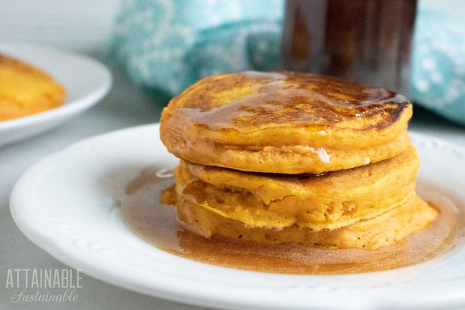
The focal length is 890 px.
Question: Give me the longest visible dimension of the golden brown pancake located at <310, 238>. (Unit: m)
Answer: 0.098 metres

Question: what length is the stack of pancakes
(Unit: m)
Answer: 0.110 metres

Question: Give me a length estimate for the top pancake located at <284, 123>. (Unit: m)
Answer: 0.093 metres

